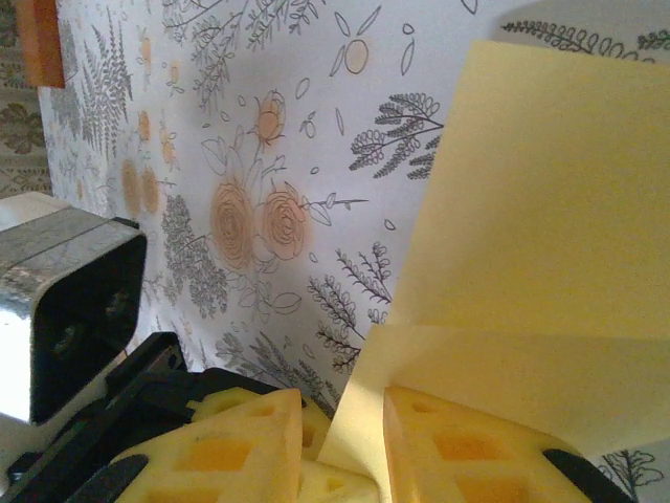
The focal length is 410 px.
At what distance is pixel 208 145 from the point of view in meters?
0.191

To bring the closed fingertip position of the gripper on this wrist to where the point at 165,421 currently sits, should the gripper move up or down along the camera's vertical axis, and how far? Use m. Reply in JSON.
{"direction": "down", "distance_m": 0.020}

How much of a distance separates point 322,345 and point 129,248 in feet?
0.235

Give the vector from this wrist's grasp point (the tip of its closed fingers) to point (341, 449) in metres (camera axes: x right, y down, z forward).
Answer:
(0.000, 0.023, 0.027)

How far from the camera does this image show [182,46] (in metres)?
0.197

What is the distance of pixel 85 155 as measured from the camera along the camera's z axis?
1.250ft

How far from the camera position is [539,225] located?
72mm

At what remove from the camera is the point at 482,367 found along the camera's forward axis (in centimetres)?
7.6

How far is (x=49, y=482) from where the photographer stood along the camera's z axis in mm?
105

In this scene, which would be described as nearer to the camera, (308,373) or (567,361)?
(567,361)

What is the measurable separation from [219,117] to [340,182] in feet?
0.272

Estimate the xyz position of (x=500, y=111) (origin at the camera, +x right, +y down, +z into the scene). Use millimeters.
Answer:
(30, -26, 76)

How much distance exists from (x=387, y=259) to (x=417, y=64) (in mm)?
52

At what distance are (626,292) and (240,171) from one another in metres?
0.145

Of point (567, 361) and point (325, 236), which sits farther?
point (325, 236)

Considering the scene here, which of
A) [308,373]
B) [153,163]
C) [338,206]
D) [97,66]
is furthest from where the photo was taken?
[97,66]

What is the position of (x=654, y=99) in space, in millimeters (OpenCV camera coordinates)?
(51, -25, 65)

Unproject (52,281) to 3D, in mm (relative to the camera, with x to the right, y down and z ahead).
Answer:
(-62, 7, 87)

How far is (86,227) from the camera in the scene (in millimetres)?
109

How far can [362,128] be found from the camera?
11.8 centimetres

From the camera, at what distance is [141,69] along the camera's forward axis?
24.1 cm

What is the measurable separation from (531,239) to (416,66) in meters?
0.054

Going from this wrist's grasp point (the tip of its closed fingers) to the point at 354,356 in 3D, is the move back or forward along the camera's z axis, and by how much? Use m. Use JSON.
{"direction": "forward", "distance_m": 0.042}

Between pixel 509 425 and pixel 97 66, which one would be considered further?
pixel 97 66

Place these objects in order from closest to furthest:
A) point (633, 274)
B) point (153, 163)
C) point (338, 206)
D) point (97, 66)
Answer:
point (633, 274), point (338, 206), point (153, 163), point (97, 66)

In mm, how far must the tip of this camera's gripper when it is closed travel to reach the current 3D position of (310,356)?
62

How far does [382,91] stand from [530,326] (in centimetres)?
7.2
